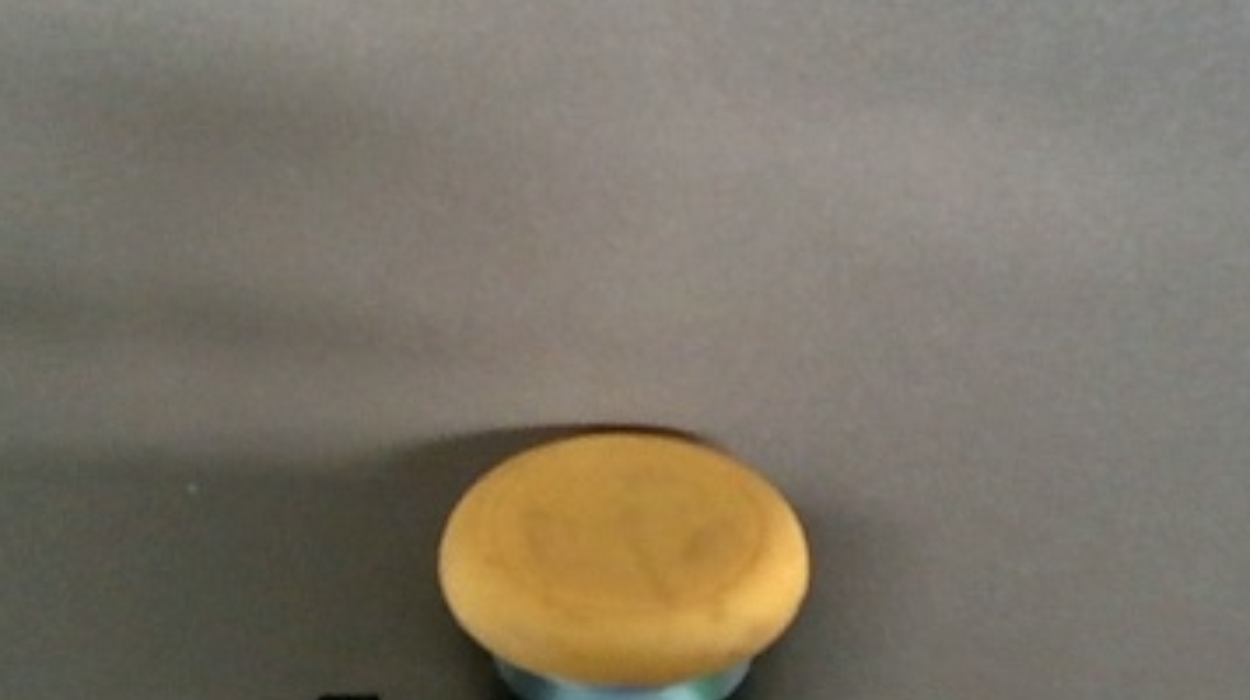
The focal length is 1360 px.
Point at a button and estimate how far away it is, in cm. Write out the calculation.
Position in the image: (621, 558)
Edges: (439, 560), (810, 560)
Span in pixels = 810 − 439 = 371 px
Physical span ≈ 3.8 cm
Depth = focal length × physical span ÷ span in pixels = 1360 × 3.8 ÷ 371 = 13.9 cm
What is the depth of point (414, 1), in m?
0.13
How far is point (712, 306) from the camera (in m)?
0.15
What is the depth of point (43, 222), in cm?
13.9
